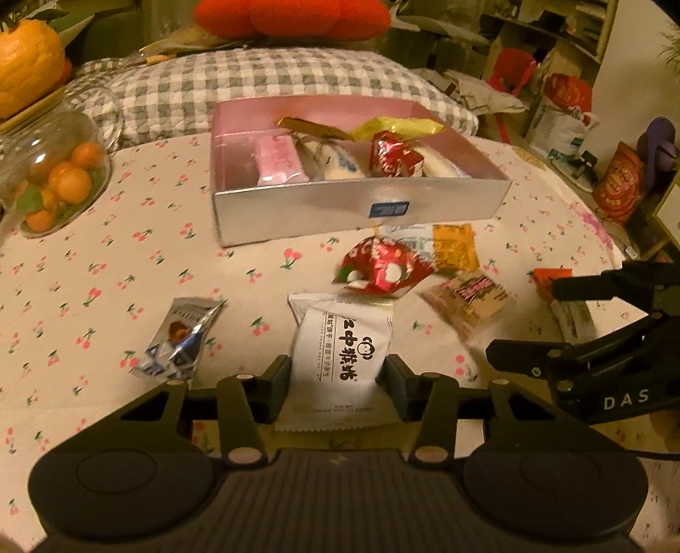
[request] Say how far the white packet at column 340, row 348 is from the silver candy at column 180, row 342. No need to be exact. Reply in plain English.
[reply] I get 3 inches.
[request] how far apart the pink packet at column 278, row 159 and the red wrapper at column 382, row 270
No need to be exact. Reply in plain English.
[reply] They're about 6 inches apart.
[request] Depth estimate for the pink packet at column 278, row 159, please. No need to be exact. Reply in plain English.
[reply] About 10 inches.
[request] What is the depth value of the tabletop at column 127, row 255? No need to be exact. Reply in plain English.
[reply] Estimated at 8 inches.
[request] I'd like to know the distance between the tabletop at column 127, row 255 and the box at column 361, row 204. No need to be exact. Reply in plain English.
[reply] That's roughly 7 inches.
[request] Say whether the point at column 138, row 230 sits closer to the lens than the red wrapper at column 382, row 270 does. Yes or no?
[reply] no
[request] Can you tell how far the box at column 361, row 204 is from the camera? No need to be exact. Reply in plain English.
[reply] Its depth is about 9 inches.
